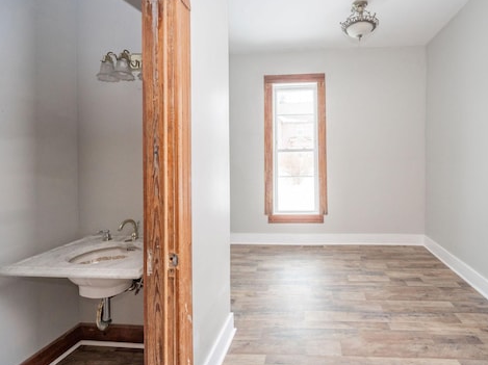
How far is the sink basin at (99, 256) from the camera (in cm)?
170.7
